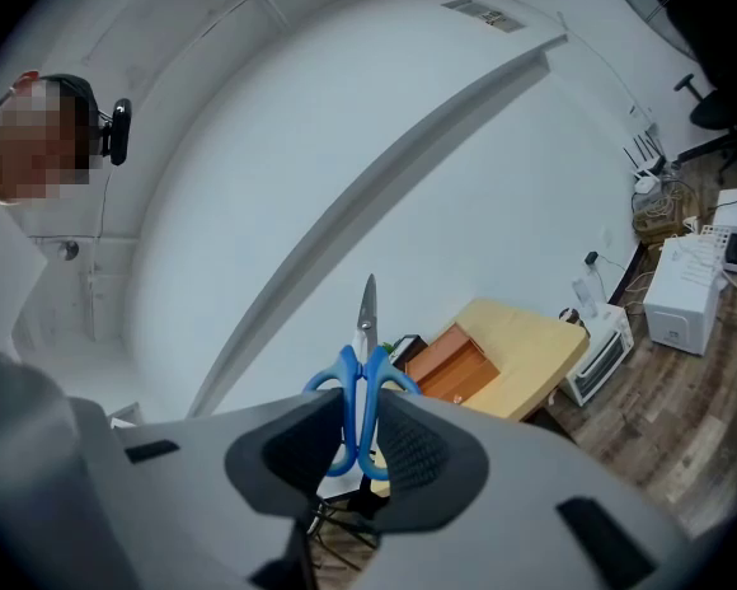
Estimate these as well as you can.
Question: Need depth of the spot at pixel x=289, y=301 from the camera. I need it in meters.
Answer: approximately 1.029 meters

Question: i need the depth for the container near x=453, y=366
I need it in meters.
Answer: approximately 0.555 meters

